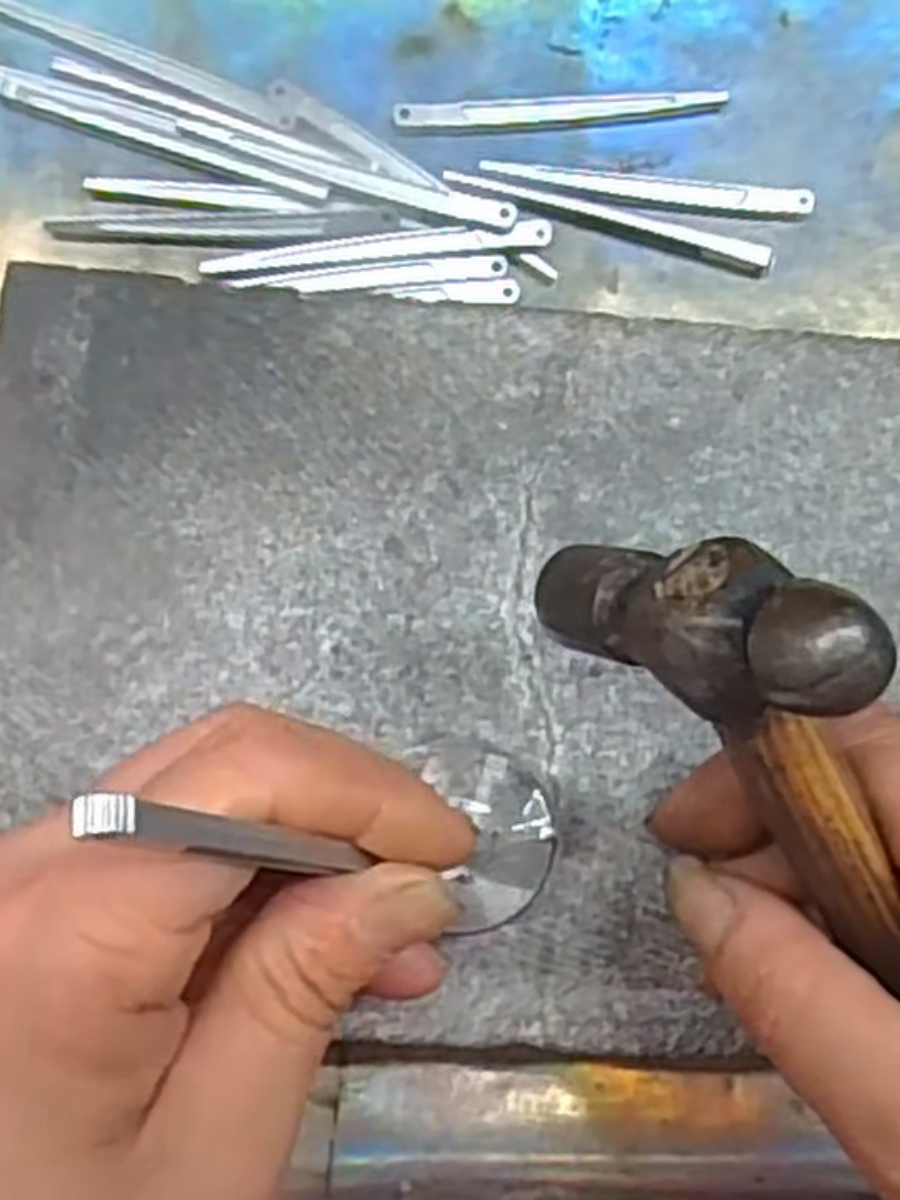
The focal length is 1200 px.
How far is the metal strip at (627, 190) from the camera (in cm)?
31.8
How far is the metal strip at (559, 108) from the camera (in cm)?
31.9
